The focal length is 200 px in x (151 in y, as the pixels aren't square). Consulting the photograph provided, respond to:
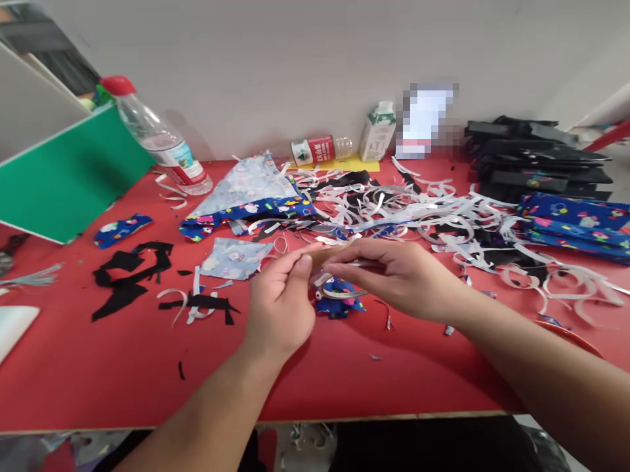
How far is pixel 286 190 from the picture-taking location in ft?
1.270

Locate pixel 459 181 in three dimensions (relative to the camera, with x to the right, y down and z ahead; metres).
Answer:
(0.293, -0.149, 0.438)

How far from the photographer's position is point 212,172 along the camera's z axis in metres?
0.511

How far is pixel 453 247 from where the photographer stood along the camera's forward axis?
1.044 ft

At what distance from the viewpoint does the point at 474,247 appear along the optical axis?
0.318 meters

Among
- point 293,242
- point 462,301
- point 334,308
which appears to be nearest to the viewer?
point 462,301

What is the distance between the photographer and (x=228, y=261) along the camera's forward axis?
0.305 meters

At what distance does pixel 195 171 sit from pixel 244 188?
0.330ft

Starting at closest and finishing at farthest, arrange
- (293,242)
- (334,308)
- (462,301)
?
(462,301) → (334,308) → (293,242)

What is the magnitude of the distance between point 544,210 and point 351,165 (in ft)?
1.123

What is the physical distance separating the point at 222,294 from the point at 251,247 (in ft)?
0.318

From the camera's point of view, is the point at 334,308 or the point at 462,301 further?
the point at 334,308

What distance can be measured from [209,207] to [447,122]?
1.703 feet

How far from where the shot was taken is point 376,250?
0.185m

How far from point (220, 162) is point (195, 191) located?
0.181 m

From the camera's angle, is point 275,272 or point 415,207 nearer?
point 275,272

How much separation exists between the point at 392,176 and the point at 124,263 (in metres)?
0.535

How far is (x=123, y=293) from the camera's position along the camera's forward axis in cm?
27.6

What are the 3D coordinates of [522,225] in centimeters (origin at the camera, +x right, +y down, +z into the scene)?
(33.0, -2.2, 34.7)

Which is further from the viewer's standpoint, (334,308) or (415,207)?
(415,207)

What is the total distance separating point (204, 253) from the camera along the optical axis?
318 mm

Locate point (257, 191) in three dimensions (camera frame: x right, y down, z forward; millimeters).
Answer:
(-106, -110, 372)

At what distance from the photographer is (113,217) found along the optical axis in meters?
0.361
